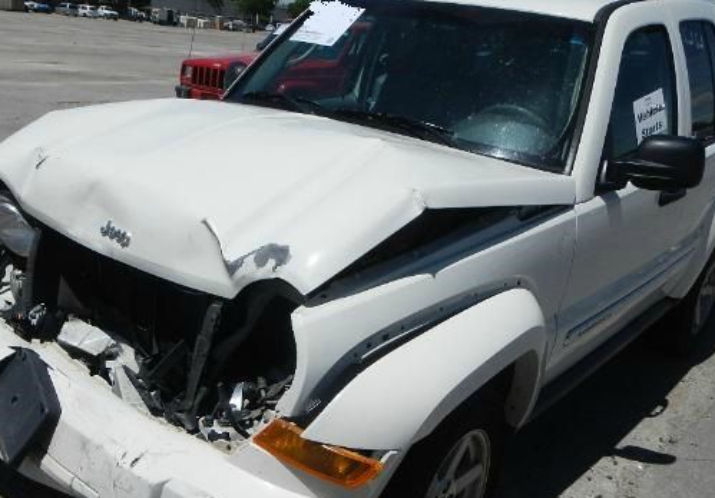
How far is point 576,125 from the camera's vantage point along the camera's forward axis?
10.3ft

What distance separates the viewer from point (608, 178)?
3.20 metres

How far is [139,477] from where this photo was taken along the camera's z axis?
6.66 ft

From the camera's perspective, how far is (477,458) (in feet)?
9.05

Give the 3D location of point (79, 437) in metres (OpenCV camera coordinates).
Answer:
(-0.74, 0.50, 2.18)

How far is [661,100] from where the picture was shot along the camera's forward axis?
3.73m

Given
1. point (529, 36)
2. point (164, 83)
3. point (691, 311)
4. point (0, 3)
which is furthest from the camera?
point (0, 3)

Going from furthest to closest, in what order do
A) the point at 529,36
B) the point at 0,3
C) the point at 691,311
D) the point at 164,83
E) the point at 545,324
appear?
the point at 0,3 > the point at 164,83 > the point at 691,311 > the point at 529,36 > the point at 545,324

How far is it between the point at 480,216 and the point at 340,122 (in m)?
0.88

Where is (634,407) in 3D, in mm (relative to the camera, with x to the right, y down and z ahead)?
(1481, 850, 4539)

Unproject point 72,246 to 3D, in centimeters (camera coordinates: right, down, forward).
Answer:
(-94, -1, 271)

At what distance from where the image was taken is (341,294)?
2197mm

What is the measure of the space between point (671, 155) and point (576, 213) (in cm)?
37

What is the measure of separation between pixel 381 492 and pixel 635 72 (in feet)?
7.08

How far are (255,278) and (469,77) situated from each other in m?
1.58

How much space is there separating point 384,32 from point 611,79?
1050 millimetres

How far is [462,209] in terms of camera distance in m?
2.56

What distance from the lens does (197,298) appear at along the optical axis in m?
2.47

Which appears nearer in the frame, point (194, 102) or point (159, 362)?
point (159, 362)

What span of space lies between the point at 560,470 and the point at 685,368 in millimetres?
1796

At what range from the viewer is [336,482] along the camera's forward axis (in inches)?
79.6

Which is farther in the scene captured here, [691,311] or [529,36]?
[691,311]

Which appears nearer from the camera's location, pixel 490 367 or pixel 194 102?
pixel 490 367
